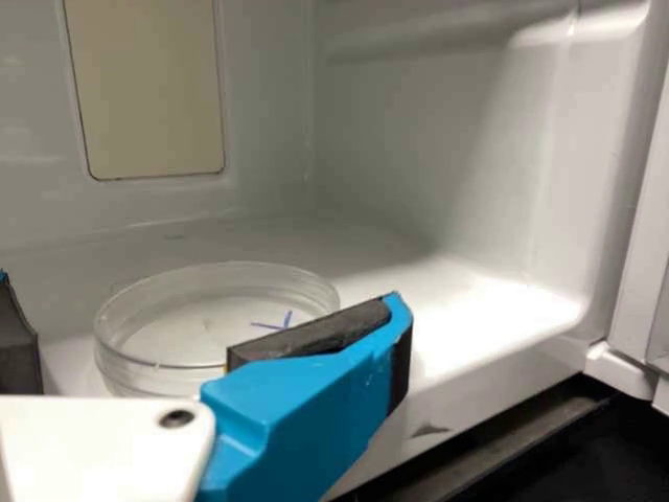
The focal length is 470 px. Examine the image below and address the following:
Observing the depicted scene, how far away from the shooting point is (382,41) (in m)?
0.324

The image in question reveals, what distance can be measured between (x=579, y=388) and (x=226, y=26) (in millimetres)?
343

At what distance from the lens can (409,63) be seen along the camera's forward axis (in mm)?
305

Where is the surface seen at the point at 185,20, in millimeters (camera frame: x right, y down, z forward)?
(-107, -167, 349)

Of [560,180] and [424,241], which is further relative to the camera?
[424,241]

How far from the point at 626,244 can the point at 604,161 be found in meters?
0.041

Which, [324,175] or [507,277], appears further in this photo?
[324,175]

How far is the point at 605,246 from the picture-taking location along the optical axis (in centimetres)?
21.6

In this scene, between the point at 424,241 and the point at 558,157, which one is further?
the point at 424,241

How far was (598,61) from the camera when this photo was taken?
201 millimetres

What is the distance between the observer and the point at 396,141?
0.328 metres

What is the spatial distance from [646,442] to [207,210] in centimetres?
33.5

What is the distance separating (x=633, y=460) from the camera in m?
0.227

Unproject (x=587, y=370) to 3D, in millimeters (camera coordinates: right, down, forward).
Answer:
(131, 63, 241)

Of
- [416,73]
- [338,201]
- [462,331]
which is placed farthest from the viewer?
[338,201]

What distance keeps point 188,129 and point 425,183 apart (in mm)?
192

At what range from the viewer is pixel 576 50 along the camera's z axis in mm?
208

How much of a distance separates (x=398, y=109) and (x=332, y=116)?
0.282 ft

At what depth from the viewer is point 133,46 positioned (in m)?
0.335

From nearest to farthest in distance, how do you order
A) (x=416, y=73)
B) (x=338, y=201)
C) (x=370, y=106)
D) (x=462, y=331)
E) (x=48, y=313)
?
(x=462, y=331) → (x=48, y=313) → (x=416, y=73) → (x=370, y=106) → (x=338, y=201)

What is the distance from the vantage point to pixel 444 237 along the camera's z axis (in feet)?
0.981

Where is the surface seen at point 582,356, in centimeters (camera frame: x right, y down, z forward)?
(12.6, 5.5, 23.7)

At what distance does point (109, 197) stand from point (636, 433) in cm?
36.7
